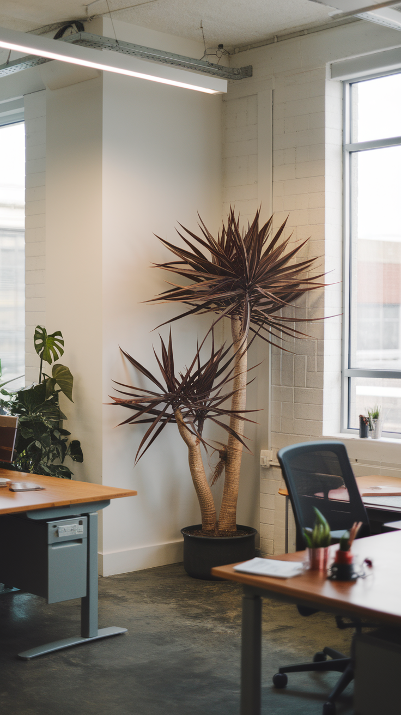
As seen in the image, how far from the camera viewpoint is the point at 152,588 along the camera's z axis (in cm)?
474

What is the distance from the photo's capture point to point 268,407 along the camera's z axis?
5.41m

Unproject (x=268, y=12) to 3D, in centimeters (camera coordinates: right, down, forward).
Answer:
(45, -229, 495)

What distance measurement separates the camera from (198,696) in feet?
10.4

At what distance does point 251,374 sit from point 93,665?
260 centimetres

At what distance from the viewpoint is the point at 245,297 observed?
478 cm

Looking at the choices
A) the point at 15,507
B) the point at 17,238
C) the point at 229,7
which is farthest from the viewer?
the point at 17,238

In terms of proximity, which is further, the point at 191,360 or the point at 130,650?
the point at 191,360

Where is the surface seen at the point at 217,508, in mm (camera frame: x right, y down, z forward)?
(133, 1170, 5766)

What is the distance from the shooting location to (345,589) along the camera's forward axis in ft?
7.47

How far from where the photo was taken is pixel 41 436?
194 inches

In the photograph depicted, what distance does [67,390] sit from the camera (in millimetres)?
5051

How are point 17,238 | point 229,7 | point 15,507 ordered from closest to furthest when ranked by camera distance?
point 15,507 < point 229,7 < point 17,238

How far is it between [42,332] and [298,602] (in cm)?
343

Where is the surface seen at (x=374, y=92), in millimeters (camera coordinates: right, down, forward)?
(1181, -1800, 5070)

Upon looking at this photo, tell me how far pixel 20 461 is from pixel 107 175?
2.04 meters

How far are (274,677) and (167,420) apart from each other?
1949 mm

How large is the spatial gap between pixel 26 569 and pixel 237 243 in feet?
7.64

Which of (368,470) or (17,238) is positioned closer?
(368,470)

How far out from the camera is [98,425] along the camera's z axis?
4.99 m

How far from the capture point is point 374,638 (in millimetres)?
2100

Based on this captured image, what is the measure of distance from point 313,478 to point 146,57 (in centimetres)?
320
